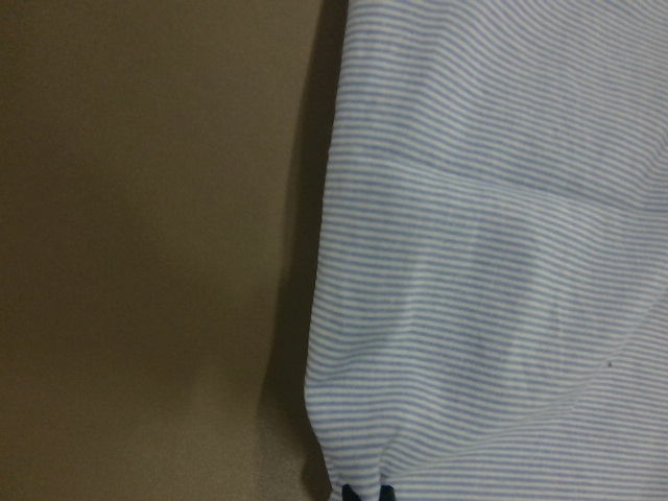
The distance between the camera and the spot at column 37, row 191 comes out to 13.4 cm.
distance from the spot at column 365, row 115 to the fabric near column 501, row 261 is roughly 6.8 cm
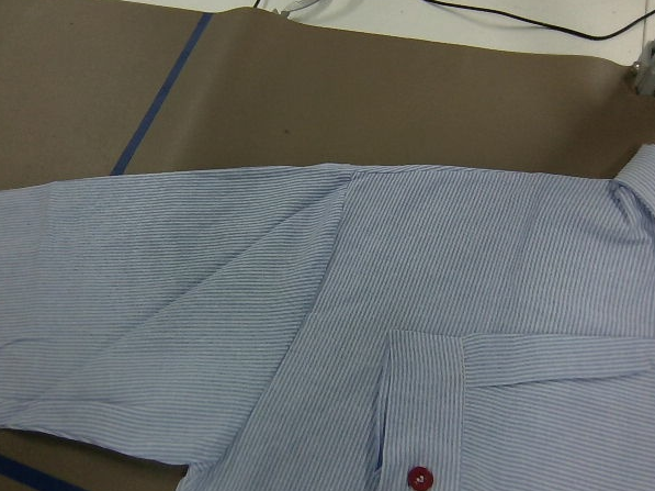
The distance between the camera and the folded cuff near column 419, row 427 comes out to 28.7 cm.
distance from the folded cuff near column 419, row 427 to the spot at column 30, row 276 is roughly 29.0 cm
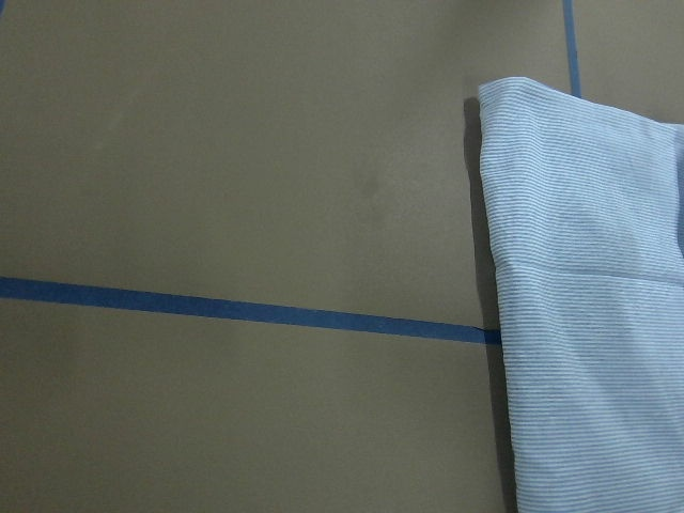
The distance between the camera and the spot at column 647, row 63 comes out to 42.4 cm.
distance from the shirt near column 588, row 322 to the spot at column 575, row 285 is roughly 2.5 cm
